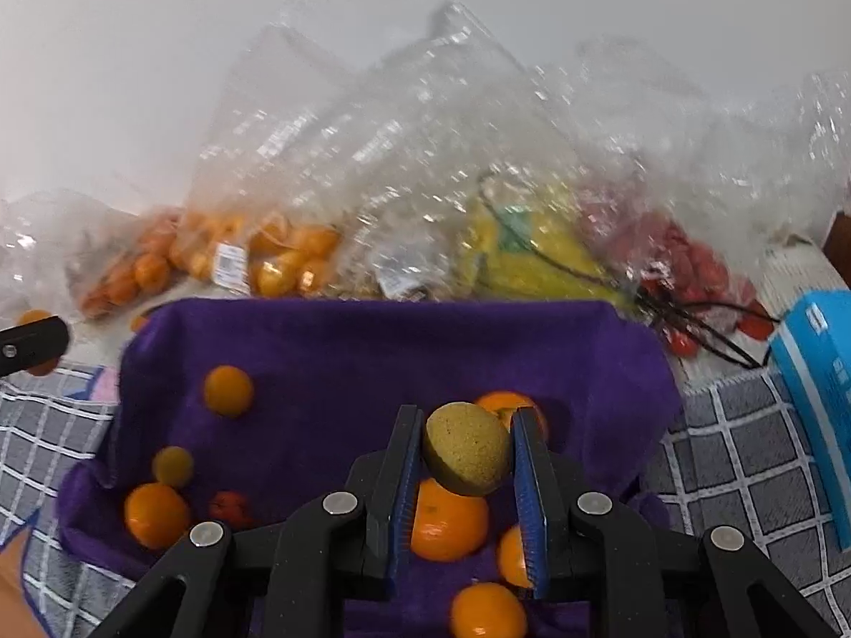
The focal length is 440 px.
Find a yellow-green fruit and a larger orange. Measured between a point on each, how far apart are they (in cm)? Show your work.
Yellow-green fruit: at (464, 439), depth ≈ 10.4 cm
Larger orange: at (488, 620), depth ≈ 15.1 cm
Difference across the image ≈ 9.9 cm
Depth difference = 15.1 - 10.4 = 4.7 cm
Straight-line distance = sqrt(difference across the image^2 + depth difference^2) = sqrt(9.9^2 + 4.7^2) = 11.0 cm
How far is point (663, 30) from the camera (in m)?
0.286
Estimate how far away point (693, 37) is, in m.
0.285
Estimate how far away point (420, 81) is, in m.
0.297
